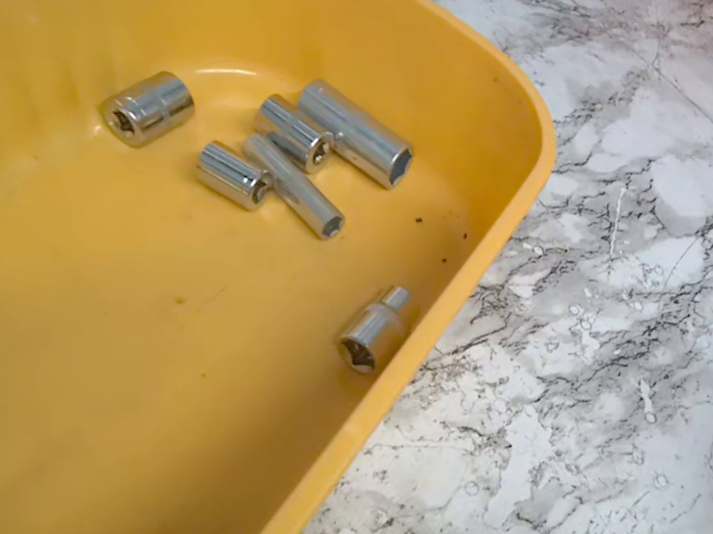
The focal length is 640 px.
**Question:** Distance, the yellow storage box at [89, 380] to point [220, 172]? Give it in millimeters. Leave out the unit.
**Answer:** 80

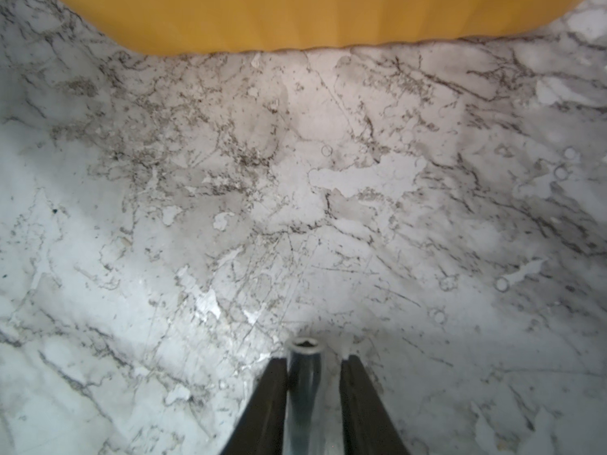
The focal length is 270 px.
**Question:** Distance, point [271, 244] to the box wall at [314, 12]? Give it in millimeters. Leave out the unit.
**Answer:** 83

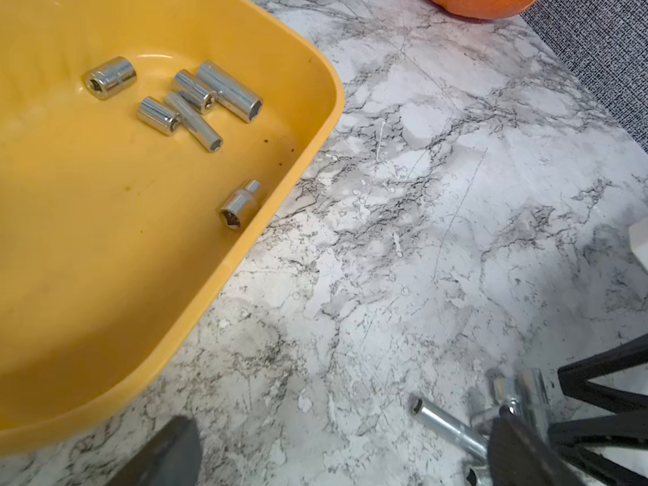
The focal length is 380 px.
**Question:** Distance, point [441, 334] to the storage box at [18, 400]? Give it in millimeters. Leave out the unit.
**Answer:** 212

